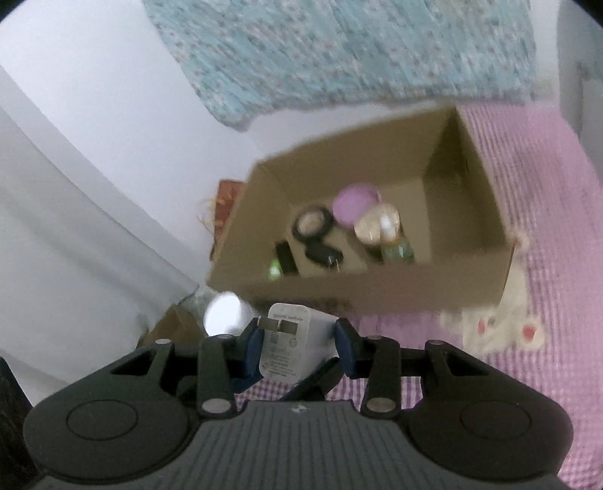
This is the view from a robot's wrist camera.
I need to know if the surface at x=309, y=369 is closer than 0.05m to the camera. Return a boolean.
False
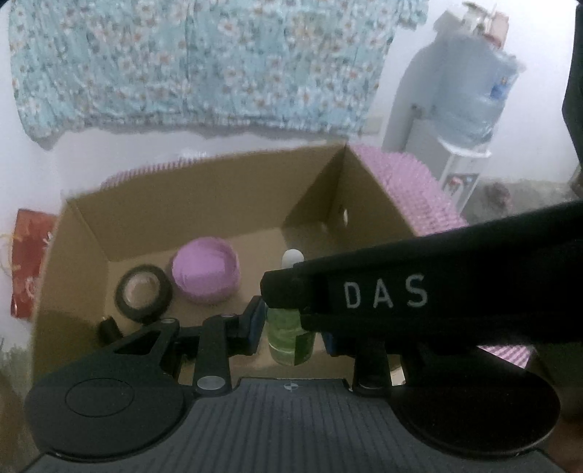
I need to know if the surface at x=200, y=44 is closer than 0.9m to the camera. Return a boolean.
True
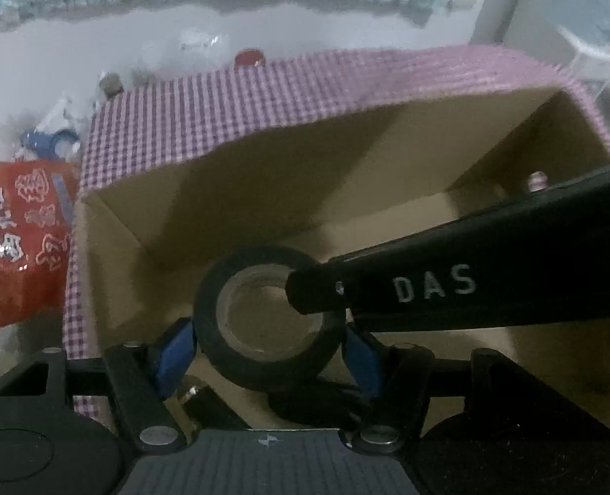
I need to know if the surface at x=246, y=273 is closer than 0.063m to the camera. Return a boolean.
False
